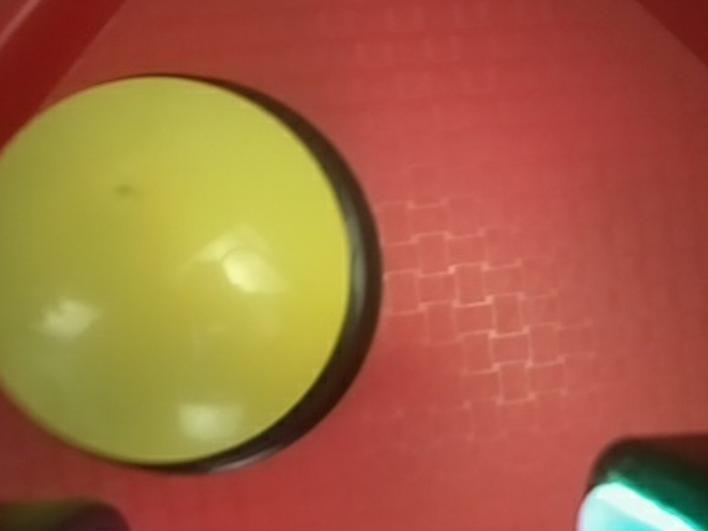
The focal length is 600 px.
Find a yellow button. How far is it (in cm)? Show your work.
Location: (158, 268)
Edges: (18, 132), (292, 406)
Span in the image = √((292 - 18)² + (406 - 132)²) = 387 px
Actual span ≈ 6.9 cm
Distance = focal length · actual span / span in the image = 600 · 6.9 / 387 = 10.7 cm
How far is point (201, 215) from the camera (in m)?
0.104
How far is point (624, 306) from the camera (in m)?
0.150
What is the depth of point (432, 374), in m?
0.145
